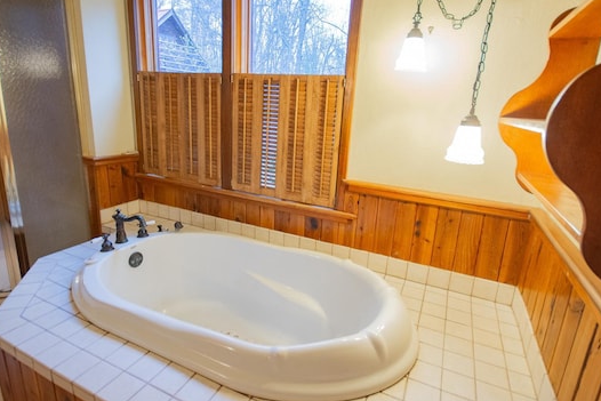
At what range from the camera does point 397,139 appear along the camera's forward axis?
1.64 meters

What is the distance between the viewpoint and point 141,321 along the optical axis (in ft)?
4.10

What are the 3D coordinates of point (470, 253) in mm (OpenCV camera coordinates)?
(841, 258, 1627)

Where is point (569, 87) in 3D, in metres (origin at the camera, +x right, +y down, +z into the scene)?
(0.43, -0.18, 0.51)

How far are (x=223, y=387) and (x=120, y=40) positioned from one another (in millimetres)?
2222

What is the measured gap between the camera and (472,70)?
1.43 meters

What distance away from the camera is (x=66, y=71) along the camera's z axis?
6.76 ft

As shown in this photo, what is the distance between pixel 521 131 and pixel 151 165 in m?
2.23

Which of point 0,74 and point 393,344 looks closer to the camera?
point 393,344

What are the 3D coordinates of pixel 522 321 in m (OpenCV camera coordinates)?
(0.96, 0.52, 1.43)

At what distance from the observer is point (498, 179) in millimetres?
1504

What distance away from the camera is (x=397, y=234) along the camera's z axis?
1.75 meters

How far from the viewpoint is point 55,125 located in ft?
6.81

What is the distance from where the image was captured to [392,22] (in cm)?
152

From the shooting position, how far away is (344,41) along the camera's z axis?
5.50 ft

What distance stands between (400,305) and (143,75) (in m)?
2.12

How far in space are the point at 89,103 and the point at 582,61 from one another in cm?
253

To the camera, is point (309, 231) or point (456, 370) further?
point (309, 231)

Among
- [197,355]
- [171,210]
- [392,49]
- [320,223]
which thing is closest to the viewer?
[197,355]

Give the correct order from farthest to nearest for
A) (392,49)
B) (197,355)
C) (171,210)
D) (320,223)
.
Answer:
(171,210), (320,223), (392,49), (197,355)

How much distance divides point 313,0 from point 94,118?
1.58m

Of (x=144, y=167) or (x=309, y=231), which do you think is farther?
(x=144, y=167)

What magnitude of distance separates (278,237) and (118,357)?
41.8 inches
